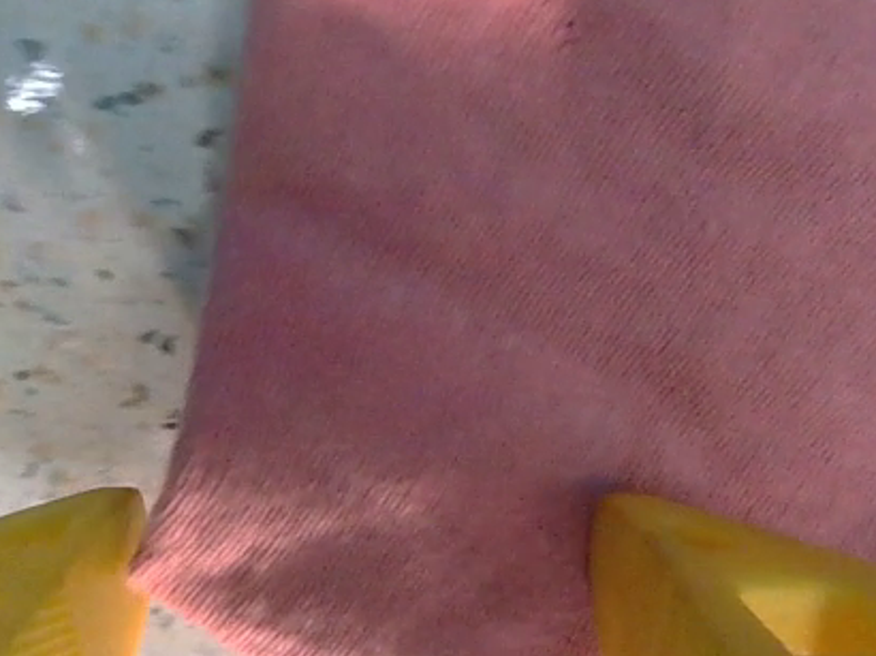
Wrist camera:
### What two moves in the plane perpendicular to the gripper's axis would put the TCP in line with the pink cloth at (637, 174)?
Right: 1.1in, up: 1.6in

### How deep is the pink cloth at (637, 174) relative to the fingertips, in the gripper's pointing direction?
0.4in

